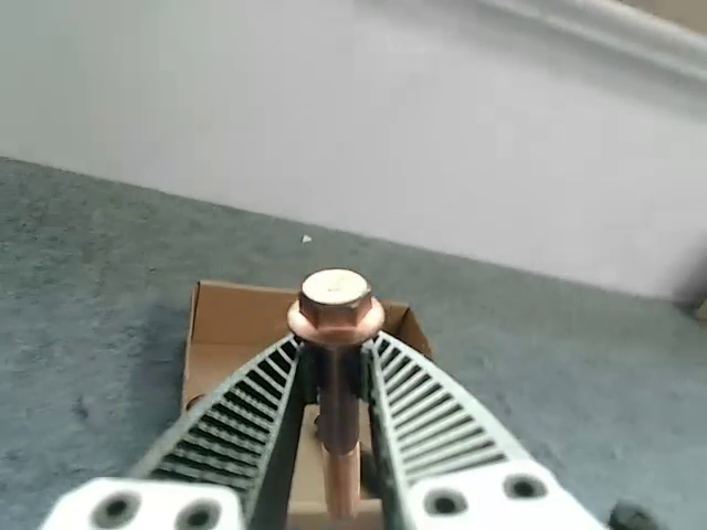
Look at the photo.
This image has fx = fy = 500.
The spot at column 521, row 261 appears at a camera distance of 56.3 cm.
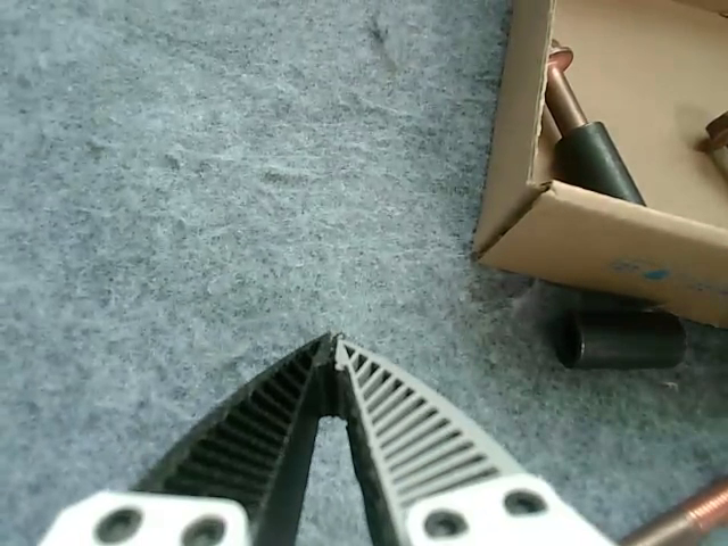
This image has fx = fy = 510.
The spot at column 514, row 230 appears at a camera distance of 14.3 cm.
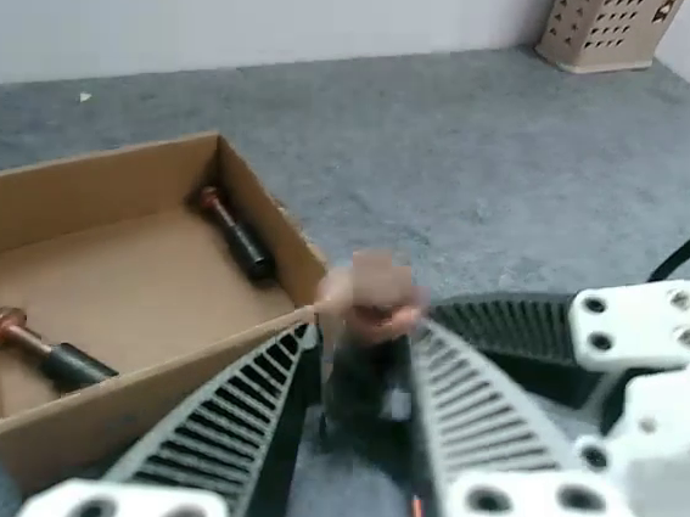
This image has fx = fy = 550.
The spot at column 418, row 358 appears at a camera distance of 10.4 cm.
